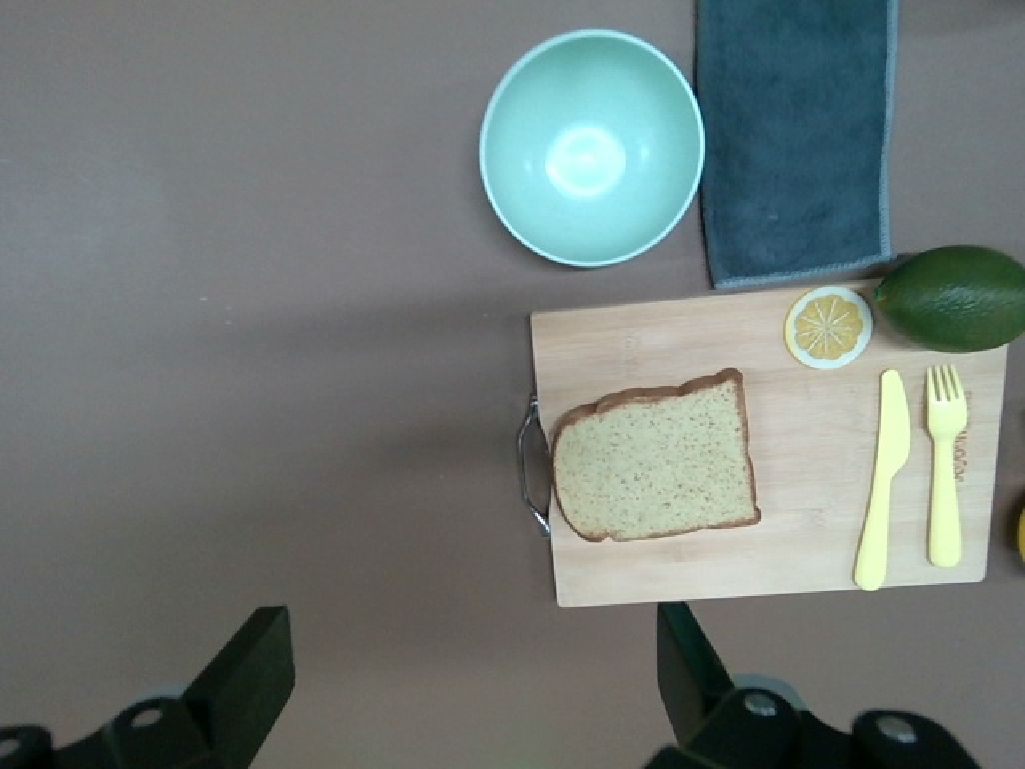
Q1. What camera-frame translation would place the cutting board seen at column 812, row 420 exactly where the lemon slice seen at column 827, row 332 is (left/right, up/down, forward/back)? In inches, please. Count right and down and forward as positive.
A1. (+0.0, -2.4, -0.8)

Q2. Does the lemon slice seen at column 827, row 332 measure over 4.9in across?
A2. No.

